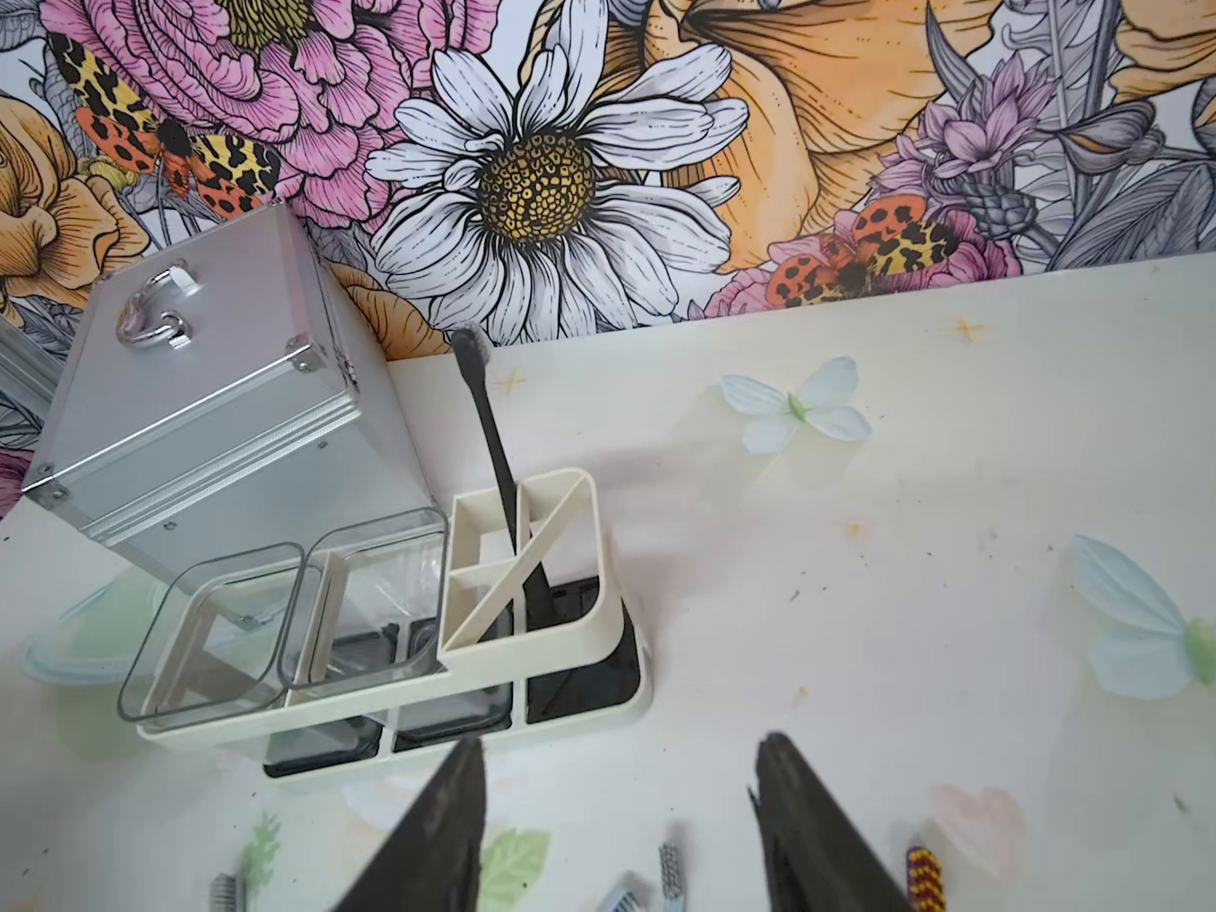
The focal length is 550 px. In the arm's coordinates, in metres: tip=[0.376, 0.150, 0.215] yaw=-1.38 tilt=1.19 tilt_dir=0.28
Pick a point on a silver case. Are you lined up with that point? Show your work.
Silver case: at (228, 444)
Going straight down, the gripper lands at: (725, 882)
Offset right in the picture ≈ -0.249 m
Offset up in the picture ≈ 0.180 m
Picture right, in the arm's axes = (cos(yaw), sin(yaw)) = (cos(-1.38), sin(-1.38)) = (0.190, -0.982)
Picture up, in the arm's axes = (-sin(yaw), cos(yaw)) = (0.982, 0.190)
Move = offset right · picture right + offset up · picture up = -0.249 · (0.190, -0.982) + 0.180 · (0.982, 0.190) = (0.129, 0.279) m
New position = tip + move = (0.376, 0.150) + (0.129, 0.279) = (0.505, 0.429) m
Distance to move = √(0.129² + 0.279²) = 0.307 m
Lined up (within 0.02 m)? 0.307 ≥ 0.02, so no
